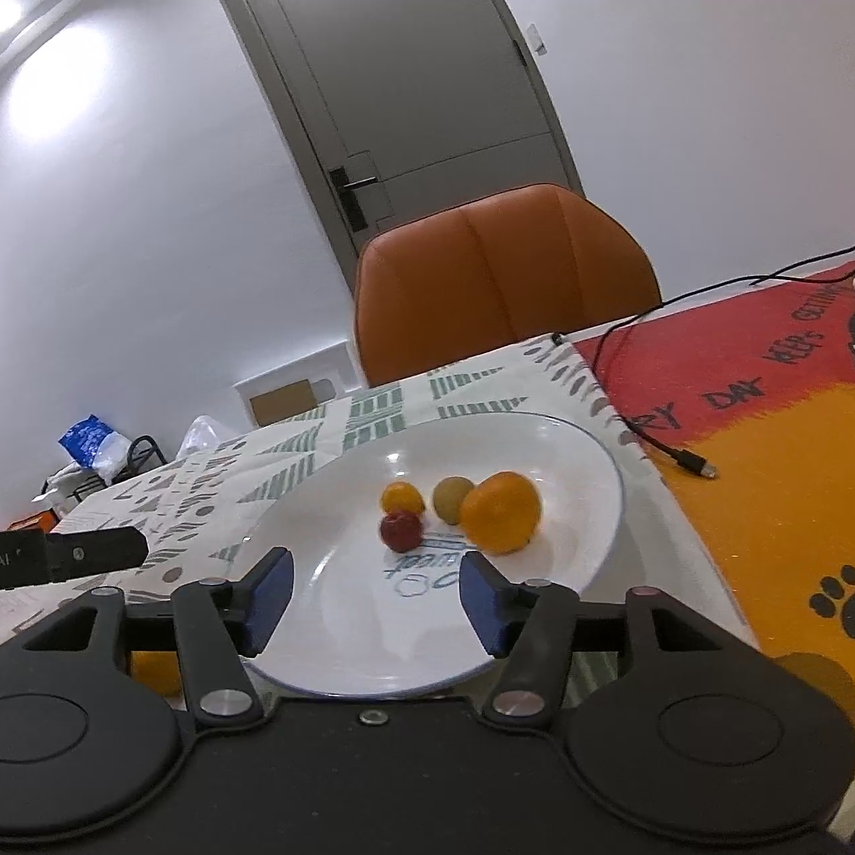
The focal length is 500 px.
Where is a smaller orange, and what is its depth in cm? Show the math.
Pixel: (401, 495)
Opposite edges: (381, 497), (422, 498)
Apparent size = √((422 − 381)² + (498 − 497)²) = 41 px
Real size ≈ 2.3 cm
Distance = focal length × real size ÷ apparent size = 500 × 2.3 ÷ 41 = 28.0 cm
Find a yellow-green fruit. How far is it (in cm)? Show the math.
Pixel: (446, 507)
Opposite edges: (441, 517), (459, 476)
Apparent size = √((459 − 441)² + (517 − 476)²) = 45 px
Real size ≈ 2.5 cm
Distance = focal length × real size ÷ apparent size = 500 × 2.5 ÷ 45 = 27.8 cm
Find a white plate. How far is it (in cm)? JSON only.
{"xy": [372, 621], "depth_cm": 23.6}
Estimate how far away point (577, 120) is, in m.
1.209
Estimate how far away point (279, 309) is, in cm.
171.3
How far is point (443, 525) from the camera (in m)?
0.282
